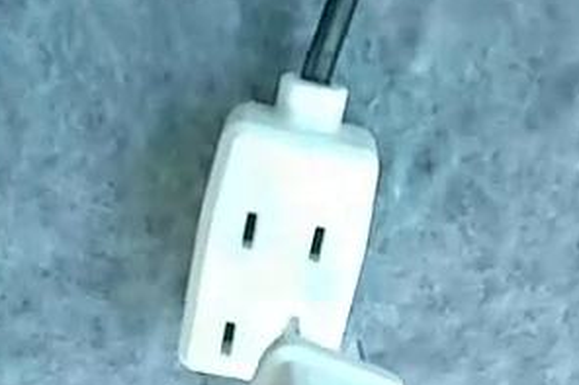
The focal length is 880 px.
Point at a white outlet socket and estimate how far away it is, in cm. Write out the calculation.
Position in the image: (282, 247)
Endpoints: (251, 374), (315, 85)
Span in pixels = sqrt((315 - 251)^2 + (374 - 85)^2) = 296 px
Actual span: about 5.4 cm
Depth = focal length * actual span / span in pixels = 880 * 5.4 / 296 = 16.1 cm
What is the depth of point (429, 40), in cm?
16.1
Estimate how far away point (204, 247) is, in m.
0.155
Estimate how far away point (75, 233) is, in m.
0.170
